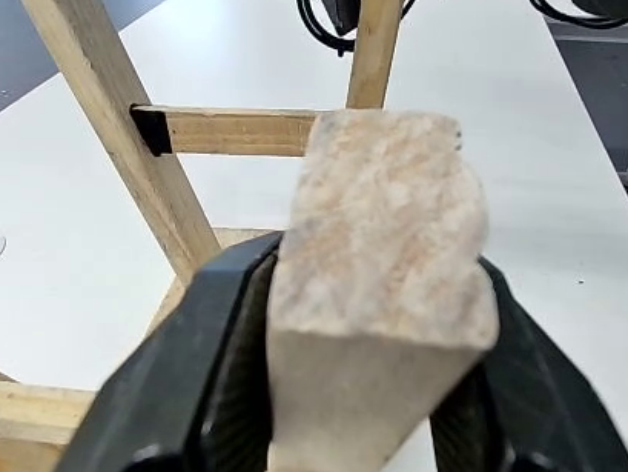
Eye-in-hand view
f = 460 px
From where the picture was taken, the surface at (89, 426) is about 5.9 centimetres away.
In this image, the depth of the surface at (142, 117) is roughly 21.1 centimetres.
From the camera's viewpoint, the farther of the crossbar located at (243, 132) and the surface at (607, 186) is the surface at (607, 186).
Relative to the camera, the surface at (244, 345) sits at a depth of 6.5 centimetres.
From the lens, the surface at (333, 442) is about 8.0 centimetres away.
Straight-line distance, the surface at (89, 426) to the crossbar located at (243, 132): 15.8 centimetres.
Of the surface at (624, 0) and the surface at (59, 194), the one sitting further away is the surface at (59, 194).
